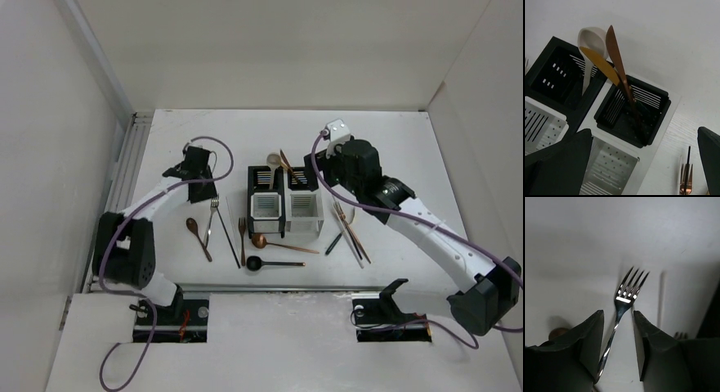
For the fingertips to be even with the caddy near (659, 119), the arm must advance 69 mm.
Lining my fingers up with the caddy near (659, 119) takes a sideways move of 17 mm to the right.
